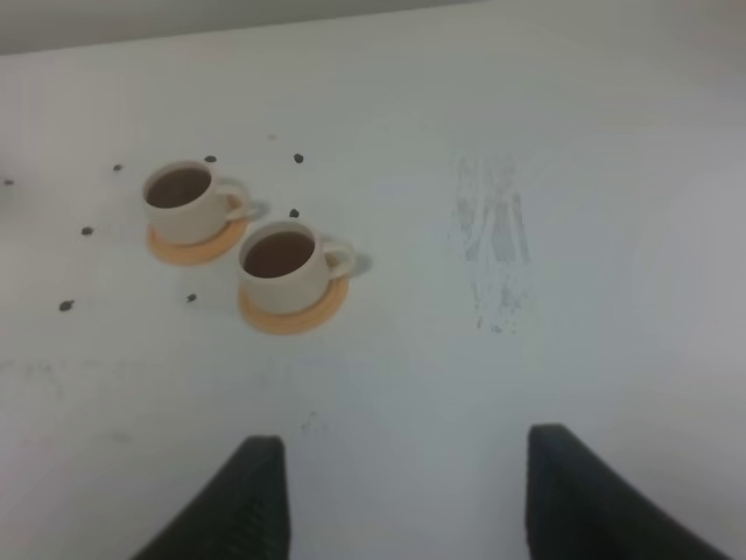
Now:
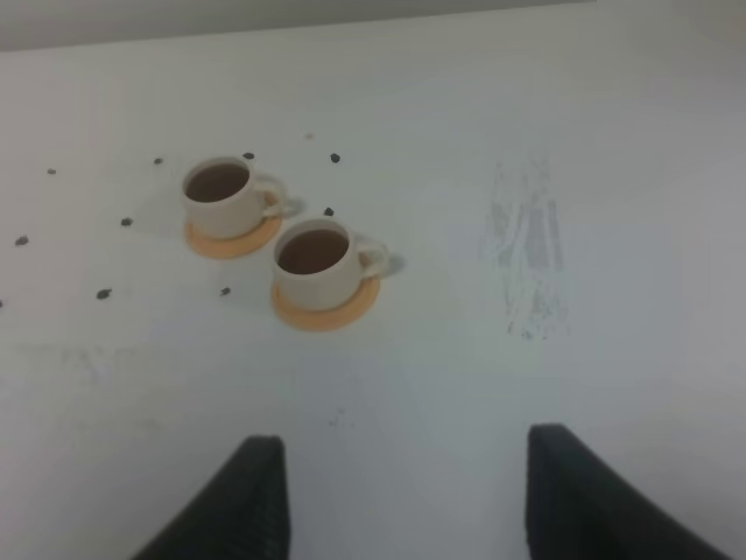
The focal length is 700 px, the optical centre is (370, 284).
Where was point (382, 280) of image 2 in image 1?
[350, 280]
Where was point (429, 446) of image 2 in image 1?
[403, 445]
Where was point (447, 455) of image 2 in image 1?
[421, 453]
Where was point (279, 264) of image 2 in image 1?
[244, 268]
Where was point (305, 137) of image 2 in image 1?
[268, 138]
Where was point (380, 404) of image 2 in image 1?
[353, 405]
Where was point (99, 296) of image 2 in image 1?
[61, 308]
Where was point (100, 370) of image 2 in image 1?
[65, 384]
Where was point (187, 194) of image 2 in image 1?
[147, 200]
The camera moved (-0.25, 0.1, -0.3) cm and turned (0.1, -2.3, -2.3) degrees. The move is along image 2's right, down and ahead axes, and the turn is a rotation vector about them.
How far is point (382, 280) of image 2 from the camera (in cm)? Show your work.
Same point in image 1: (350, 280)
Lens distortion: small
Corrected for the turn = (350, 280) rotated by (-0.1, 2.3, 2.3) degrees = (378, 281)
Shift in x = 378 - 382 = -4 px, too small to triangulate
Depth ≈ 47.2 cm
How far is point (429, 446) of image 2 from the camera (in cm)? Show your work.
Same point in image 1: (403, 445)
Lens distortion: small
Corrected for the turn = (403, 445) rotated by (-0.1, 2.3, 2.3) degrees = (425, 448)
Shift in x = 425 - 429 = -4 px, too small to triangulate
Depth ≈ 38.6 cm
